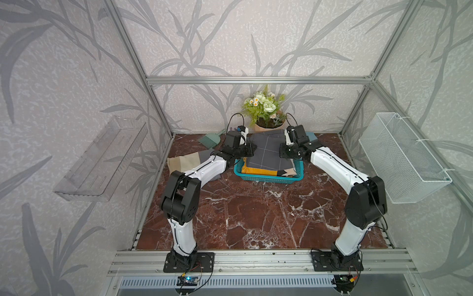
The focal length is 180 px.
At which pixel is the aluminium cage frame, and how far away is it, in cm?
(466, 188), 55.8 cm
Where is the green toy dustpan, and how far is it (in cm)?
(210, 140), 118.7 cm
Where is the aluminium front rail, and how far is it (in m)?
(122, 262), 0.768 m
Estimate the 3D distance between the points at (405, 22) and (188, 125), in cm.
122.0
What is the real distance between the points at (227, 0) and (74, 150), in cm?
78.6
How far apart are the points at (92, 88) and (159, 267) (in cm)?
73.9
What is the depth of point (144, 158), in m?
0.997
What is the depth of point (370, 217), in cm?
48.9
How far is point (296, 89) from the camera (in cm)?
103.7
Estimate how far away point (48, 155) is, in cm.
51.8
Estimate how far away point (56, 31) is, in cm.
53.8
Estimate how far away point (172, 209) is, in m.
0.506
